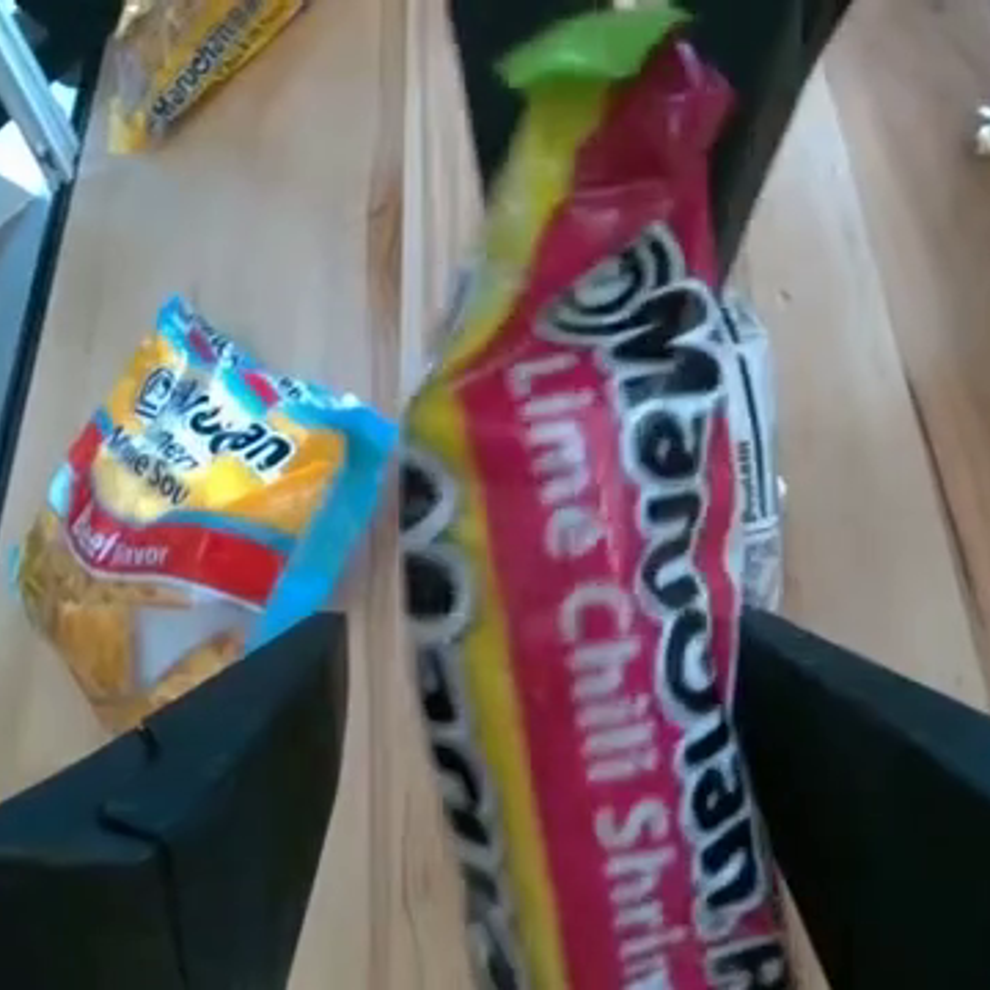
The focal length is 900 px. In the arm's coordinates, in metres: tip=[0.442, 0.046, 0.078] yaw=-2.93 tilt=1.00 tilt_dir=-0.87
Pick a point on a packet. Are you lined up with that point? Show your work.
Packet: pixel (622, 551)
Spot straight below the gripper: (776, 760)
Offset right in the image ≈ 0.021 m, after correcting for the viewing angle (in raw pixels, the point is left of the landing spot)
Offset up in the image ≈ 0.000 m
Image right, in the arm's axes = (cos(yaw), sin(yaw)) = (cos(-2.93), sin(-2.93)) = (-0.978, -0.210)
Image up, in the arm's axes = (-sin(yaw), cos(yaw)) = (0.210, -0.978)
Move = offset right × image right + offset up × image up = 0.021 × (-0.978, -0.210) + 0.000 × (0.210, -0.978) = (-0.021, -0.004) m
Target = tip + move = (0.442, 0.046) + (-0.021, -0.004) = (0.421, 0.042) m
Length of the move = √((-0.021)² + (-0.004)²) = 0.021 m
Lined up (within 0.02 m)? 0.021 ≥ 0.02, so no
